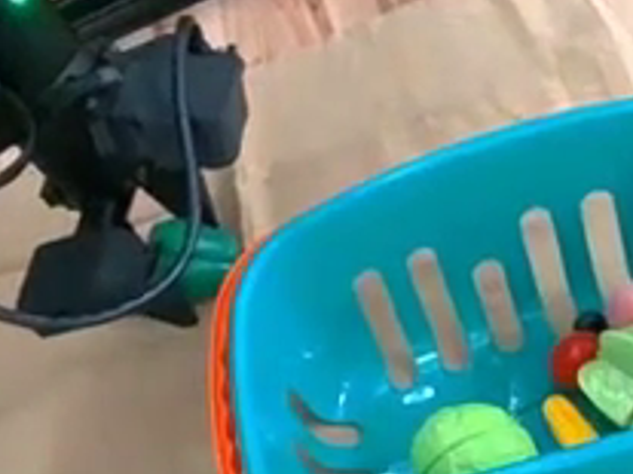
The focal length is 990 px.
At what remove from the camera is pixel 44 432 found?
54.3cm

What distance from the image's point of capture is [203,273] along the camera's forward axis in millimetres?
554

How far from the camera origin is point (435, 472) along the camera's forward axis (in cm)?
40.6

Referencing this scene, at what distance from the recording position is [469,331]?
485mm

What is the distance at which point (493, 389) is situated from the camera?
466 mm

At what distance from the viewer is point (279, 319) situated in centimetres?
44.7

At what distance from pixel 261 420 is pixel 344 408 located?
0.083 meters

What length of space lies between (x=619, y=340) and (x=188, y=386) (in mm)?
228

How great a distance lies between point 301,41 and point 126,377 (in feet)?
0.949

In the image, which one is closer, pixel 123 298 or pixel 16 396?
pixel 123 298

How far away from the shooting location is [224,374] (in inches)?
16.37

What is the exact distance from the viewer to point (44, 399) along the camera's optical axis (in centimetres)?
56.2

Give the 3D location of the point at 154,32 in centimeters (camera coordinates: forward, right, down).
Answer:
(81.4, -13.2, -16.2)

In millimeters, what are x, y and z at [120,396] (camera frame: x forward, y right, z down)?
(545, -110, 89)

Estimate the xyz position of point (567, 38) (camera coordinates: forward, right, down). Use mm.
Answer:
(624, 145, -115)

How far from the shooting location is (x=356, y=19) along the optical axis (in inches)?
28.17

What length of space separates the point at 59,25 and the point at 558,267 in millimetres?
246

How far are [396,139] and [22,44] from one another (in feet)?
0.899

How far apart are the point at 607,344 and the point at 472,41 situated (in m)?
0.286
